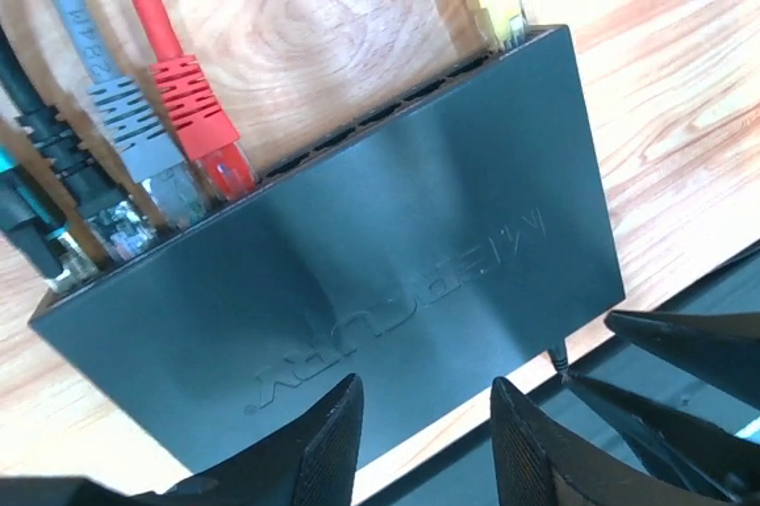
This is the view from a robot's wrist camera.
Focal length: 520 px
What's the along-axis gap between the gripper tips and the switch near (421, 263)? Roughly is fine.
about 3 centimetres

aligned with the switch within 3.1 centimetres?
yes

